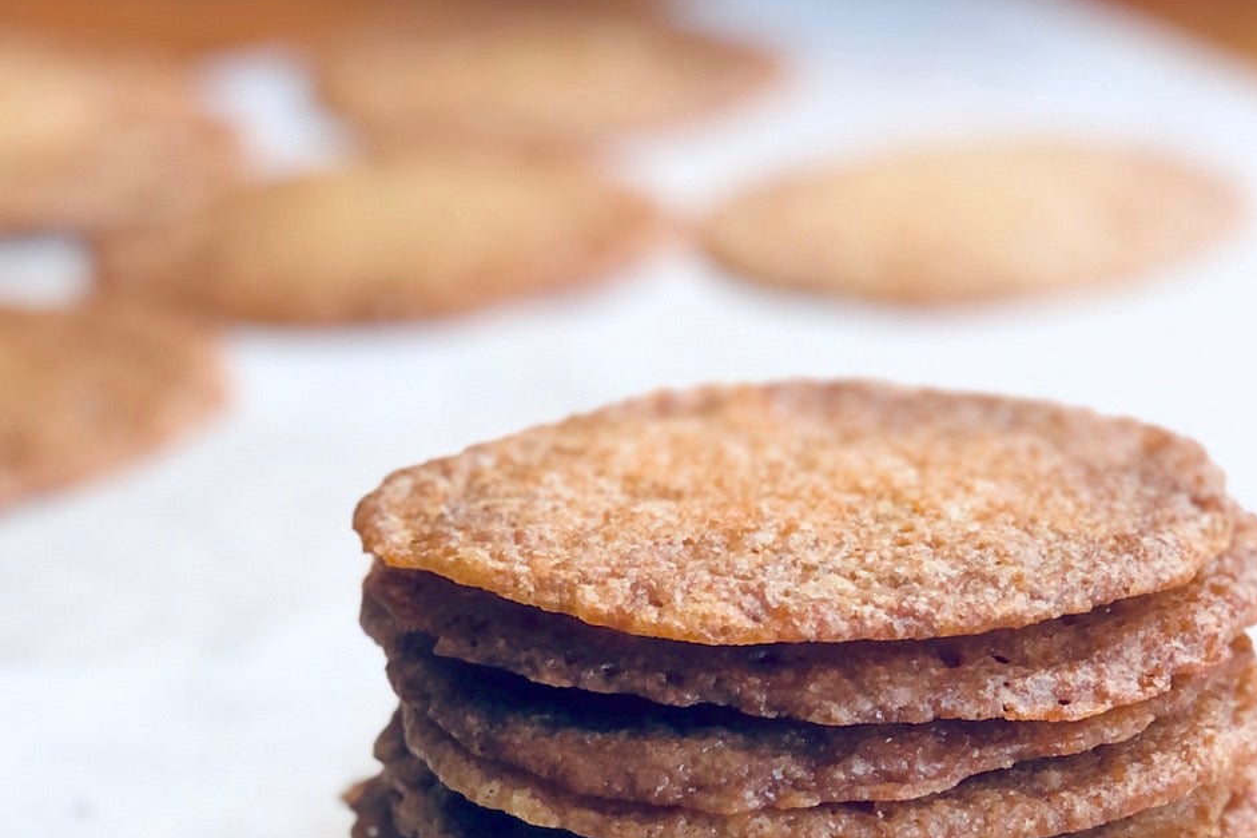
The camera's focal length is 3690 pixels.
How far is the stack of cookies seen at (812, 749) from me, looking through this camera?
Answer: It's 27.6 centimeters away.
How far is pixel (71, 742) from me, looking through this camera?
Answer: It's 35.9 centimeters away.
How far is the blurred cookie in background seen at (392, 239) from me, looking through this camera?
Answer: It's 49.1 centimeters away.
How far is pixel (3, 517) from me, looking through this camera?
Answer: It's 41.4 centimeters away.
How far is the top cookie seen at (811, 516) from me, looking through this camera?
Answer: It's 28.8 centimeters away.
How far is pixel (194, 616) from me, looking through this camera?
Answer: It's 38.8 centimeters away.
